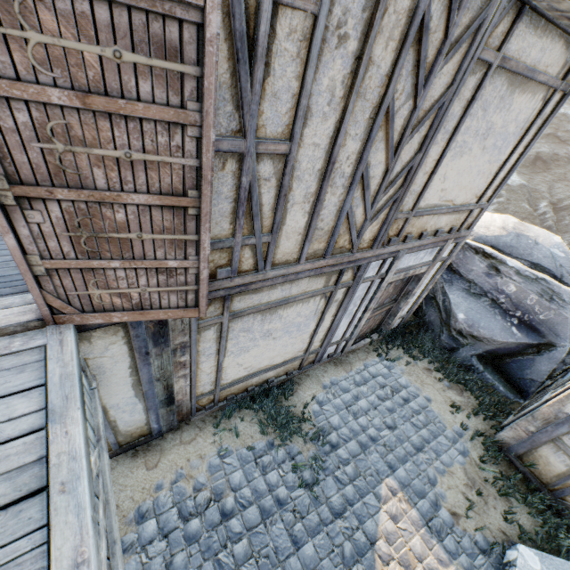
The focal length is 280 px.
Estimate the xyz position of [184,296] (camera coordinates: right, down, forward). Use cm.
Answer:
(-84, 9, 239)

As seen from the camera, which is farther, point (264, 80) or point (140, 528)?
point (140, 528)

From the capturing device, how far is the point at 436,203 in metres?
4.27

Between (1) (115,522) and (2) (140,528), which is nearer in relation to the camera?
(1) (115,522)

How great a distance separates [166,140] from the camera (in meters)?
1.58

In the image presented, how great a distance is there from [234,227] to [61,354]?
1.67 meters

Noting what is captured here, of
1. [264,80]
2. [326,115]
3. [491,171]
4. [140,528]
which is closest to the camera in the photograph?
[264,80]

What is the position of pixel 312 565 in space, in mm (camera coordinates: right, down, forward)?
(362, 3740, 3793)

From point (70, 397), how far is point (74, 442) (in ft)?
1.00

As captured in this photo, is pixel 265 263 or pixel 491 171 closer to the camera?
pixel 265 263

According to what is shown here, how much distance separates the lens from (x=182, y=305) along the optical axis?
2457 mm

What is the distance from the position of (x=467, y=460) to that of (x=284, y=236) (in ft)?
18.2

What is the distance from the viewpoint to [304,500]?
432cm

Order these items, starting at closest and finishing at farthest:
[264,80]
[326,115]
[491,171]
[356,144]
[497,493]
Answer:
[264,80] → [326,115] → [356,144] → [491,171] → [497,493]

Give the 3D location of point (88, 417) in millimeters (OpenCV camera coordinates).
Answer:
(-1606, 1081, 2330)

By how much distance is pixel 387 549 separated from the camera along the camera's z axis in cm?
409

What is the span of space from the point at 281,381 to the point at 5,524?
14.8 feet

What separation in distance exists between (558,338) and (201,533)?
7560 millimetres

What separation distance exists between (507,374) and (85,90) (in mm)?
8799

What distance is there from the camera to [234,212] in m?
2.56

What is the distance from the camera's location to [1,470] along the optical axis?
5.15 ft

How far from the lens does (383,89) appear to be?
8.23 feet

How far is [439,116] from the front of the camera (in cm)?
303
